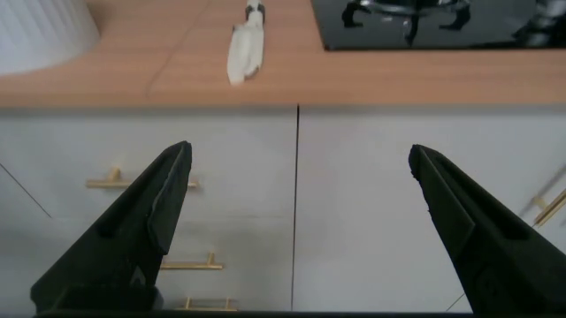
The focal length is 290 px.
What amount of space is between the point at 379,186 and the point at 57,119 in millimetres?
404

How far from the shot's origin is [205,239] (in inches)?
20.57

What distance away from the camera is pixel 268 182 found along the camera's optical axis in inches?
15.82

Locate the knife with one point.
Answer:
(245, 46)

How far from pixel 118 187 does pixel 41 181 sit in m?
0.107

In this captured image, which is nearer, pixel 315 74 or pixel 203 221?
pixel 315 74

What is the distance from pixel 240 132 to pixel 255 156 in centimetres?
4.3

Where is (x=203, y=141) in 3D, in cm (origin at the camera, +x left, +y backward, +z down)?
(9.2, -34.1, -1.9)

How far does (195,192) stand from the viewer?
0.418 meters

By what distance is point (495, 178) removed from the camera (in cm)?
38.9

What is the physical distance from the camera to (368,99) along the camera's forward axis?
0.943ft

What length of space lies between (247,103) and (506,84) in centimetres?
26.4

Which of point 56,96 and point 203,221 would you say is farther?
point 203,221

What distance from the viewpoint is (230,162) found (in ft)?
1.217

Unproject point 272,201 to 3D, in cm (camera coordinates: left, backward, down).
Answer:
(1.4, -43.7, 6.6)

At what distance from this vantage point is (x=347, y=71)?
30.1 centimetres

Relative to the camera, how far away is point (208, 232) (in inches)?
19.82

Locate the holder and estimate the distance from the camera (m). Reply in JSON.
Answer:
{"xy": [44, 32], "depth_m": 0.325}
